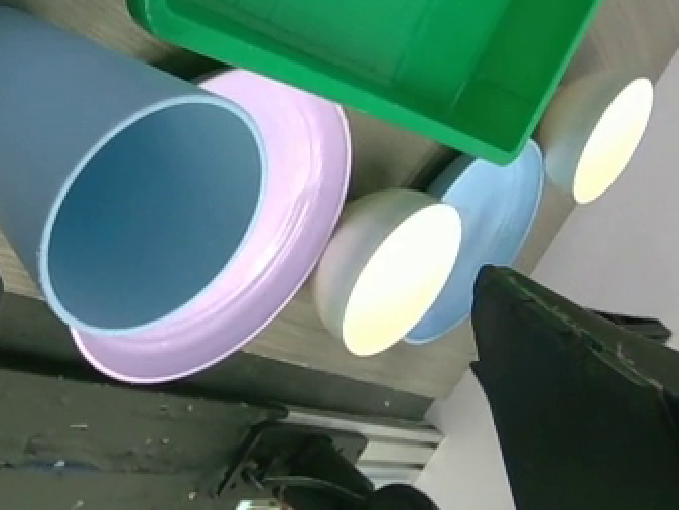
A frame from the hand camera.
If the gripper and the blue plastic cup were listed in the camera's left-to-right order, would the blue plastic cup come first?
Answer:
yes
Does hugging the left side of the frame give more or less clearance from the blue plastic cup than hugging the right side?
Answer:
less
